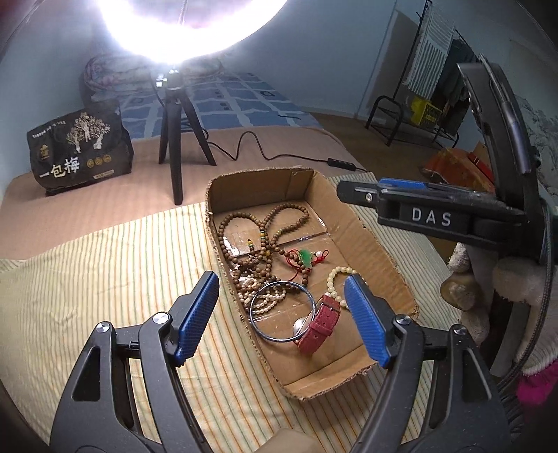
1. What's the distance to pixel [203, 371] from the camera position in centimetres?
16.3
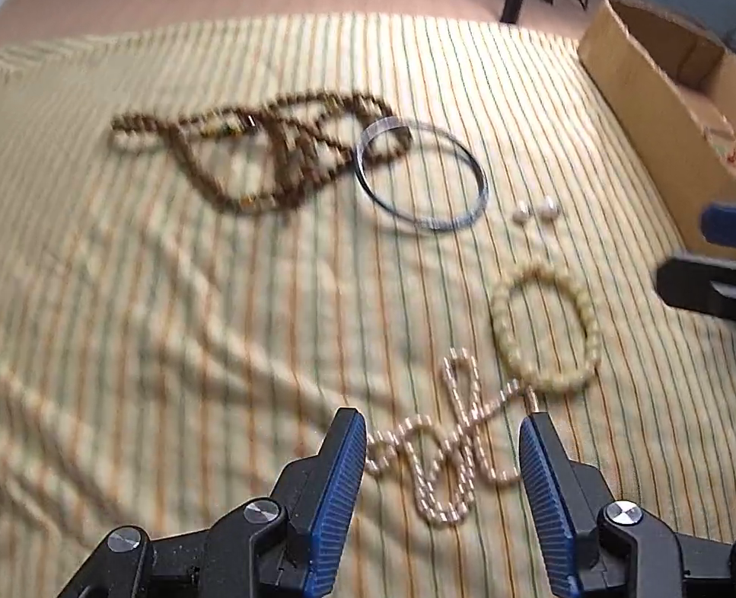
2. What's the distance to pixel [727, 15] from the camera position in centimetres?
134.7
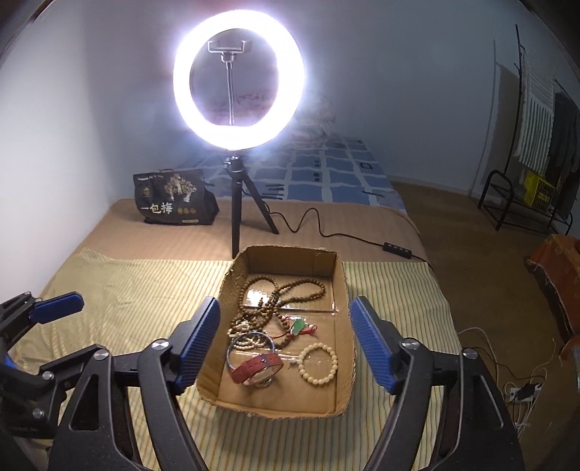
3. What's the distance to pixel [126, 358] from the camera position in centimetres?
6.3
